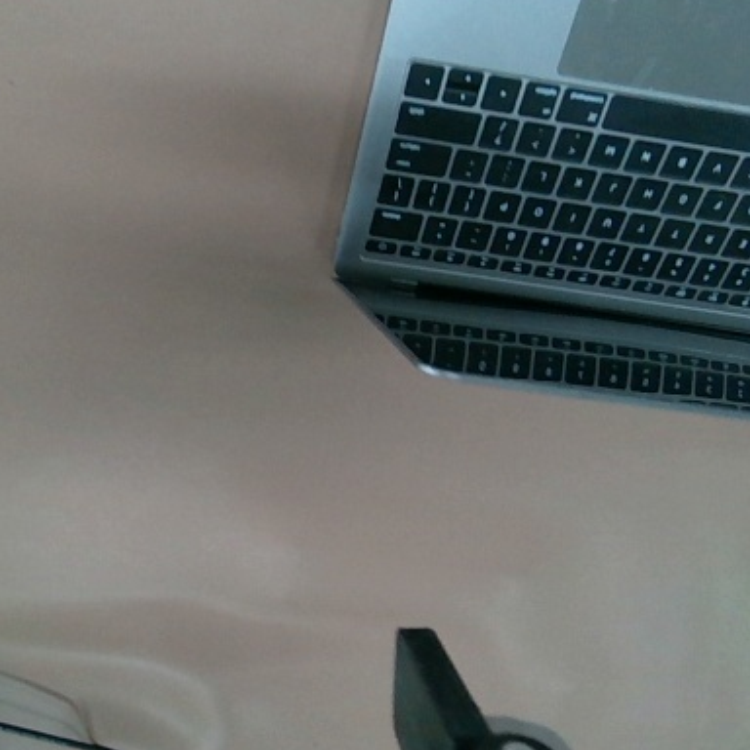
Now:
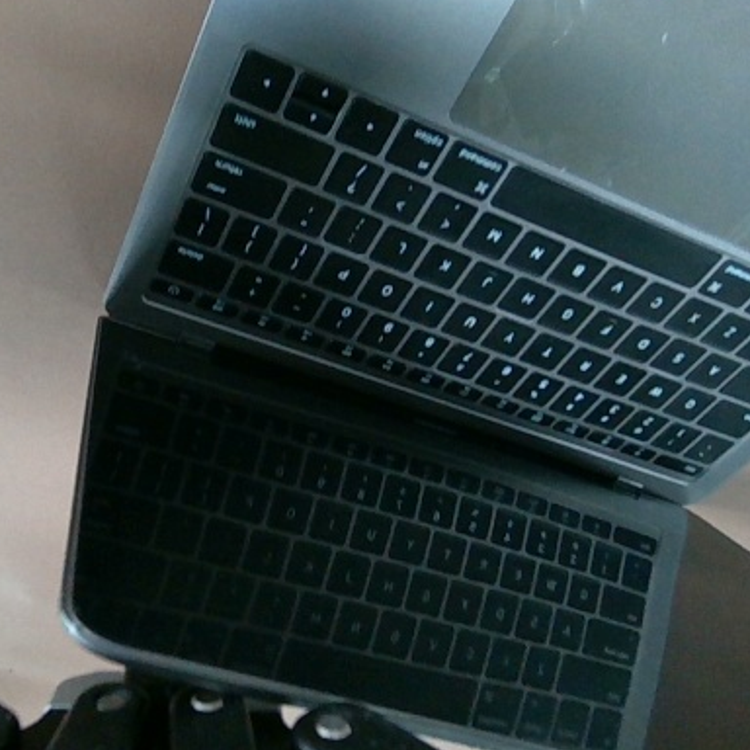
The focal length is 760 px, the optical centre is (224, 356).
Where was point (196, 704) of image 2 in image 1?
on the gripper
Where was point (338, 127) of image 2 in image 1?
[481, 99]
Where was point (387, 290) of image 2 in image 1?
[539, 211]
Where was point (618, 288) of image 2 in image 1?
[718, 169]
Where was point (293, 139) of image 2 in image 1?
[451, 115]
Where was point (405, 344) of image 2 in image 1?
[561, 252]
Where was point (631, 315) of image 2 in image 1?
[735, 188]
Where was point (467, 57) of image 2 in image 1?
[560, 31]
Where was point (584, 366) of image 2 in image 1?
[709, 239]
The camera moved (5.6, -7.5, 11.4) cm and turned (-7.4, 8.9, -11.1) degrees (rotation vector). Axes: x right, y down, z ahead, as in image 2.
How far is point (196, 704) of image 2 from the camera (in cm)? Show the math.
Match in image 1: it moves with the camera, so can't triangulate
Depth by eye ≈ 11.7 cm
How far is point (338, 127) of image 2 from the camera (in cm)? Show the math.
Match in image 1: (481, 99)
Lens distortion: small
With the camera's turn undone = (481, 99) rotated by (7.4, -8.9, 11.1) degrees = (418, 44)
Shift in y = 44 − 127 = -83 px
Pixels from centre = 44 − 356 = -312 px
Depth = (focal length × move down − pixels from centre × move ahead) / shift = (760 × (-7.5) − (-312) × 11.4) / (-83) = (-5700 − (-3556.8)) / (-83) = -2143.2 / (-83) = 25.8 cm
